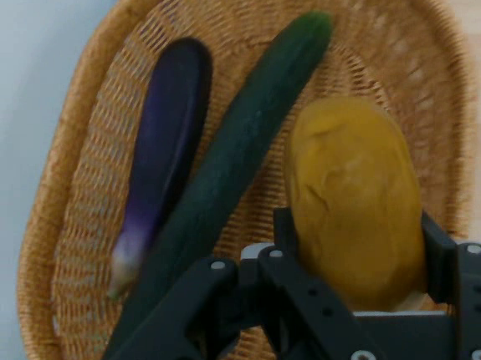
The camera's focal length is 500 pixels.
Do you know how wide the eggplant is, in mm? approximately 43 mm
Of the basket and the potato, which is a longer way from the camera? the basket
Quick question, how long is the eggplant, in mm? approximately 189 mm
